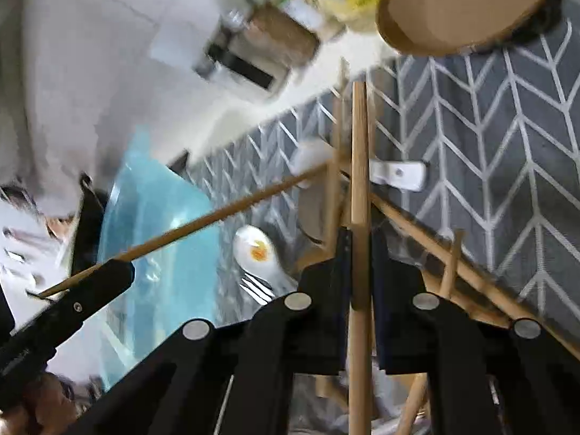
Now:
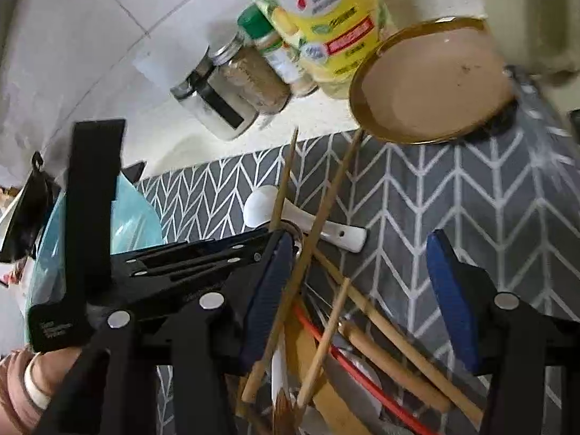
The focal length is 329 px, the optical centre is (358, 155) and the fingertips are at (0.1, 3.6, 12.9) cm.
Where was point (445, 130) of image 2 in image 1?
[488, 33]
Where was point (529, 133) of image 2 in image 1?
out of view
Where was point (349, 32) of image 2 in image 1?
out of view
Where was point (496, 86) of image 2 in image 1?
out of view
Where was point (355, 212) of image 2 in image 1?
[409, 145]
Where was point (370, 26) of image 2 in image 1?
out of view
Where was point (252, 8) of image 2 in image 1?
out of view
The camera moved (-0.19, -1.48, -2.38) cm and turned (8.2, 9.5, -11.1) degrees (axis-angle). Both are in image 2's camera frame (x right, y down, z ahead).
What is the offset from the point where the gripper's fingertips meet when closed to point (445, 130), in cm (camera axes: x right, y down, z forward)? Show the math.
Match in image 1: (488, 33)
Lens distortion: too large to triangulate
Depth by eye ≈ 23.5 cm
Right of the camera = (x − centre x) × depth / focal length = (445 − 358) × 23.5 / 329 = 6.2 cm
Down from the camera = (y − centre y) × depth / focal length = (130 − 155) × 23.5 / 329 = -1.8 cm
Offset = (right, down, depth) − fingertips = (6.2, -1.8, 23.5) − (0.1, 3.6, 12.9) = (6.1, -5.4, 10.6) cm
Would closing now pinch that exact spot? no
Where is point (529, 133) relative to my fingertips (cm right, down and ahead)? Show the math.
Match in image 1: out of view, so can't triangulate
Depth by eye ≈ 20.2 cm
Right of the camera ≈ 11.6 cm
Down from the camera ≈ -1.5 cm
Offset = (right, down, depth) − fingertips = (11.6, -1.5, 20.2) − (0.1, 3.6, 12.9) = (11.5, -5.1, 7.3) cm
Would closing now pinch that exact spot? no
